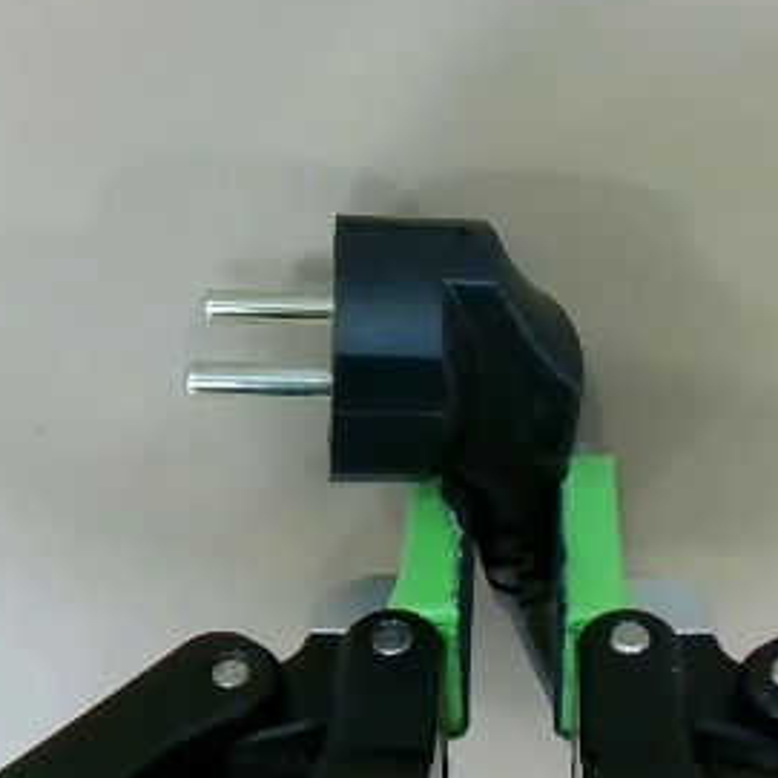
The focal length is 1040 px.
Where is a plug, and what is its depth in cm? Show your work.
Position in the image: (455, 377)
Opposite edges: (363, 477), (506, 258)
Span in the image = √((506 - 363)² + (477 - 258)²) = 262 px
True span ≈ 3.2 cm
Depth = focal length × true span / span in the image = 1040 × 3.2 / 262 = 12.7 cm
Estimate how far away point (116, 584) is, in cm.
17.7
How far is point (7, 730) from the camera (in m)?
0.192
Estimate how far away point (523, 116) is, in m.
0.147
